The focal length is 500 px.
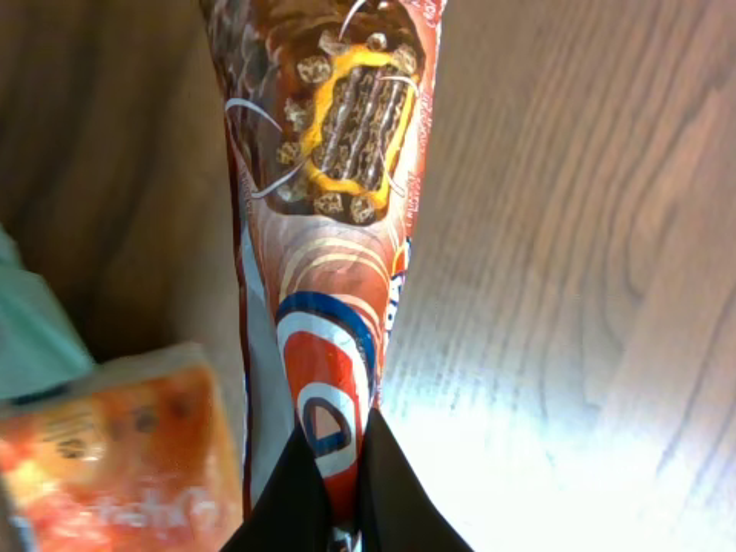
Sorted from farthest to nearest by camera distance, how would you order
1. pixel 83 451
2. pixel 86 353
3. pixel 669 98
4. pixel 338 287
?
pixel 669 98, pixel 86 353, pixel 83 451, pixel 338 287

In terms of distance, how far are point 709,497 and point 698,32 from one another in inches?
8.31

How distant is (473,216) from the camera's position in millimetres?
182

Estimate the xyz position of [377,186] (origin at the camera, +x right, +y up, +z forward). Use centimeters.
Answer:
(0.1, 1.3, 7.4)

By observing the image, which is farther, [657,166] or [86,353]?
[657,166]

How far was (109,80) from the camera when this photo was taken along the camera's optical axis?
132 millimetres

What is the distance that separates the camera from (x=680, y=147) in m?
0.220

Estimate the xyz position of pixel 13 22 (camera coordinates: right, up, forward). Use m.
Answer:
(-0.093, 0.066, 0.122)

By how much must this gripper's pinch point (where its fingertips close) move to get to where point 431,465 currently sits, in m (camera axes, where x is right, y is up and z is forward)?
(0.030, -0.035, 0.089)

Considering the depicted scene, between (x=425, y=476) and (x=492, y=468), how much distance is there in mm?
30

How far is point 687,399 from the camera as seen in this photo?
23.5cm

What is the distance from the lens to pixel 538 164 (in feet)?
0.627

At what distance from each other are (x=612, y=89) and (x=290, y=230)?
181mm

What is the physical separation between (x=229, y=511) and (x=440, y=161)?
127 millimetres

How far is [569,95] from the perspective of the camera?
194mm

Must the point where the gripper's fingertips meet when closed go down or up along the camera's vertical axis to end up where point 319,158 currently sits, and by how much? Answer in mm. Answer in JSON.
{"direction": "up", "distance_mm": 51}

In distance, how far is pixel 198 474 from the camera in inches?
4.63

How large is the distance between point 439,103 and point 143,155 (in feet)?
0.322

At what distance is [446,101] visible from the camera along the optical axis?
0.569ft

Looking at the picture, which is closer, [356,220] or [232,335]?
[356,220]

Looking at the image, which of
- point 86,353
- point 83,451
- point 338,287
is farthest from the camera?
point 86,353

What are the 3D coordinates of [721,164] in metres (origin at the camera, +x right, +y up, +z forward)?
(0.156, 0.049, 0.230)

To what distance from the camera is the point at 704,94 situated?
0.222m

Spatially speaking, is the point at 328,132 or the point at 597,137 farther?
the point at 597,137

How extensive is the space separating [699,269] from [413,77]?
21.1 cm

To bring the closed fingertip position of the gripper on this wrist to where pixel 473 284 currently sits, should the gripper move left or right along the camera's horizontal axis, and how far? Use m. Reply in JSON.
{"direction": "right", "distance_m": 0.045}

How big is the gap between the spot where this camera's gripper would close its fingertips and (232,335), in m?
0.068
